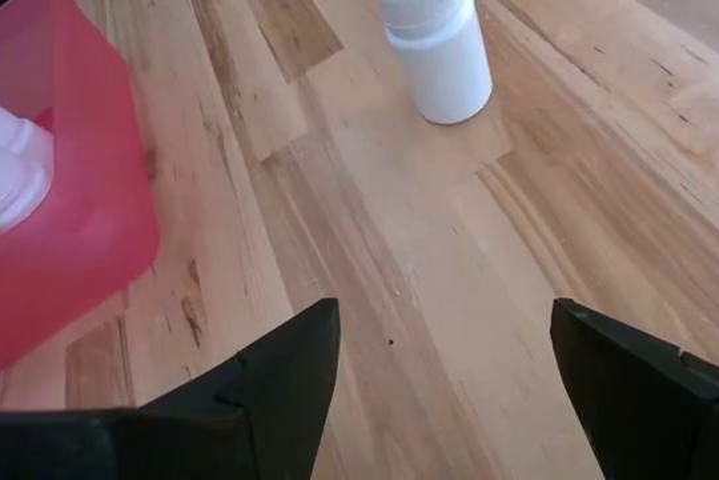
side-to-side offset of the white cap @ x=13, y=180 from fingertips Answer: Roughly 20.4 cm left.
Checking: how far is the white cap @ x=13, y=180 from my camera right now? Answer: I'd say 20.9 cm.
